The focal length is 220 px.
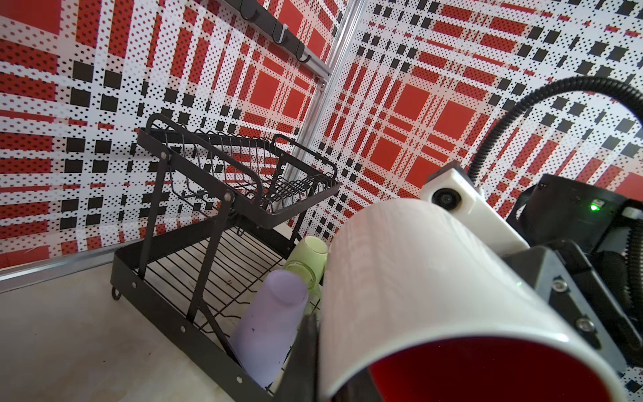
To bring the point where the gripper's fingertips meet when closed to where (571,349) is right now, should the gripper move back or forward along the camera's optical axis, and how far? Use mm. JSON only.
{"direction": "back", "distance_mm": 45}

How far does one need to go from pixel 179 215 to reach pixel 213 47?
360mm

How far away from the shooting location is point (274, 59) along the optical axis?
516mm

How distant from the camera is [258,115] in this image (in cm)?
57.0

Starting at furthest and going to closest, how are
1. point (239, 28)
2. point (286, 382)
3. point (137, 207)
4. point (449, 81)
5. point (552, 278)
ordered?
point (449, 81), point (137, 207), point (239, 28), point (552, 278), point (286, 382)

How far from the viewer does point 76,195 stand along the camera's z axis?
365 mm

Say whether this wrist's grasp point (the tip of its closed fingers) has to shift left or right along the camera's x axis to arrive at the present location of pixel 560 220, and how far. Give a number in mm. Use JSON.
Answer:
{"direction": "right", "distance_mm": 211}

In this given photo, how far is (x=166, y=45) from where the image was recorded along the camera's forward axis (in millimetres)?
351

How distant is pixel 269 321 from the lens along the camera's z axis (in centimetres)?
27.2

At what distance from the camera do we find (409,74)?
0.596 meters

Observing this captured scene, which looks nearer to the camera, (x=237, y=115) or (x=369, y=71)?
(x=237, y=115)

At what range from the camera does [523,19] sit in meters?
0.483

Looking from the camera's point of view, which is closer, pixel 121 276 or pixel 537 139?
pixel 121 276

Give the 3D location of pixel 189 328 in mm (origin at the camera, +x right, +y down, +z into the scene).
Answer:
(-172, 153, 285)

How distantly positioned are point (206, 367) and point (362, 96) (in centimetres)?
66.2

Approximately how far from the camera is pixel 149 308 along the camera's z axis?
1.009 feet

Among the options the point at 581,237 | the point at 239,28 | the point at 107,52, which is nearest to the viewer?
the point at 581,237

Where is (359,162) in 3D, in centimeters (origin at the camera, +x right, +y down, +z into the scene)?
(10.5, -10.4, 68.9)

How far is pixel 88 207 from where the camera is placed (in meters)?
0.387

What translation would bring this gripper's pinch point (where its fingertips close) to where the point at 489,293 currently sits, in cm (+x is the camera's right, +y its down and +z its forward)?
(4.3, -2.7, -3.6)

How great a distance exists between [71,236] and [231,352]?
36.0 cm

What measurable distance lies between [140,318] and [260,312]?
204 mm

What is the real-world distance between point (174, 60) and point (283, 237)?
1.256 feet

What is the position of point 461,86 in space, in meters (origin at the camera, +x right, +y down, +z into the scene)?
(0.331, -0.255, 0.547)

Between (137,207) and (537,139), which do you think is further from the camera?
(537,139)

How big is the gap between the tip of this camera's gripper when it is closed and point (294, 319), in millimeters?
207

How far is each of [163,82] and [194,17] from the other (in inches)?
4.28
